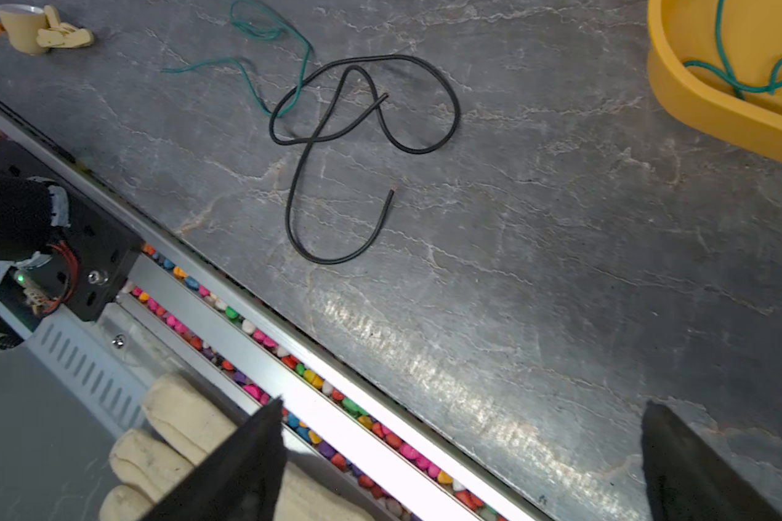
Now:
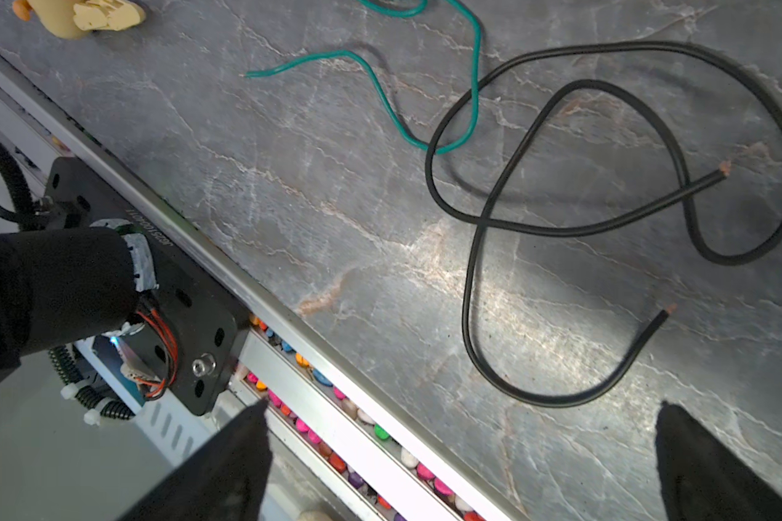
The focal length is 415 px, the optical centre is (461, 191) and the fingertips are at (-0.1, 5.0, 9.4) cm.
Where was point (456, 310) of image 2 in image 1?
[284, 213]
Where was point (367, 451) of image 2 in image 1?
[220, 329]
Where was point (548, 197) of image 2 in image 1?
[341, 140]
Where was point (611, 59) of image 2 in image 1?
[376, 65]
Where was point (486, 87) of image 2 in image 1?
[312, 80]
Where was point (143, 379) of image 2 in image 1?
[41, 301]
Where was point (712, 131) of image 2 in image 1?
[422, 99]
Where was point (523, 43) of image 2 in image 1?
[333, 57]
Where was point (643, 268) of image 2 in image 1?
[389, 174]
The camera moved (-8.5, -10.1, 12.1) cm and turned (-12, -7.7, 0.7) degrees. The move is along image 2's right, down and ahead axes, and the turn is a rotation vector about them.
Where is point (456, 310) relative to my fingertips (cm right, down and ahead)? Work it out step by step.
In image 1: (284, 213)
Lens distortion: small
Corrected for the turn = (284, 213) rotated by (12, 7.7, -0.7) degrees = (345, 128)
Shift in y = 128 - 310 = -182 px
Pixels from centre = 128 - 191 = -63 px
Depth = (focal length * move down - pixels from centre * move ahead) / shift = (415 * (-10.1) - (-63) * 12.1) / (-182) = (-4191.5 - (-762.3)) / (-182) = -3429.2 / (-182) = 18.8 cm
Right of the camera ~ -0.2 cm
Down from the camera ~ 5.1 cm
Offset = (right, down, depth) - fingertips = (-0.2, 5.1, 18.8) - (-0.1, 5.0, 9.4) = (-0.1, 0.1, 9.4) cm
Between the fingers? no
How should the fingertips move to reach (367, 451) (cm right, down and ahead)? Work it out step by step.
In image 1: (220, 329)
Lens distortion: small
Corrected for the turn = (220, 329) rotated by (12, 7.7, -0.7) degrees = (299, 234)
Shift in y = 234 - 451 = -217 px
Pixels from centre = 234 - 191 = 43 px
Depth = (focal length * move down - pixels from centre * move ahead) / shift = (415 * (-10.1) - 43 * 12.1) / (-217) = (-4191.5 - 520.3) / (-217) = -4711.8 / (-217) = 21.7 cm
Right of the camera ~ -4.9 cm
Down from the camera ~ 12.8 cm
Offset = (right, down, depth) - fingertips = (-4.9, 12.8, 21.7) - (-0.1, 5.0, 9.4) = (-4.8, 7.8, 12.3) cm
Between the fingers? no
